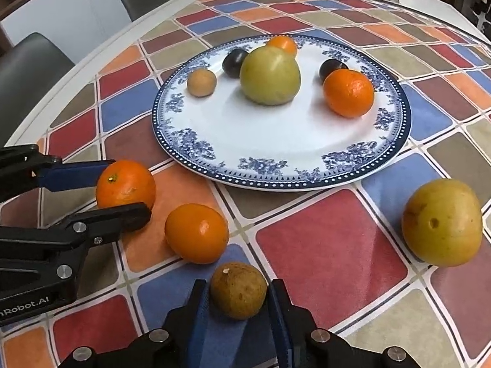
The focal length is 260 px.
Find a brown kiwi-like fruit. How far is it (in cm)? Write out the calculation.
Position in the image: (238, 289)
Edge pixels: (210, 282), (264, 298)
Size in pixels = sqrt((264 - 210)^2 + (298 - 282)^2) = 56 px
Real size ≈ 2.6 cm
Depth = focal length * real size / size in pixels = 260 * 2.6 / 56 = 12.1 cm
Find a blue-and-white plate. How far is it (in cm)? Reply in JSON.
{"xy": [294, 147], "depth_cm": 16.9}
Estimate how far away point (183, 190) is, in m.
0.169
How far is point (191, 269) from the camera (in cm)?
14.2
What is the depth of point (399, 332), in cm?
10.8
